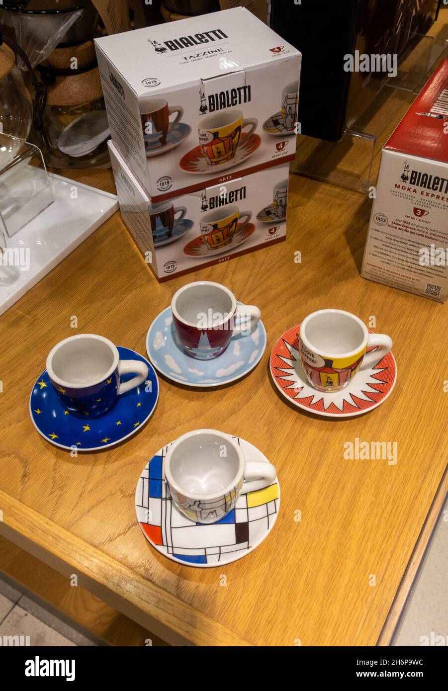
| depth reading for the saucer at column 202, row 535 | 78.8 cm |
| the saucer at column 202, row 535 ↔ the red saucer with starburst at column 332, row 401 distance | 17.9 cm |
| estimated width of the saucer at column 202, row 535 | 11.6 cm |
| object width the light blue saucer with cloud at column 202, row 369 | 10.9 cm |
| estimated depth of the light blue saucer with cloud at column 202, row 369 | 89.9 cm |
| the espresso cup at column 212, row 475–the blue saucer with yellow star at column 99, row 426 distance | 11.7 cm |
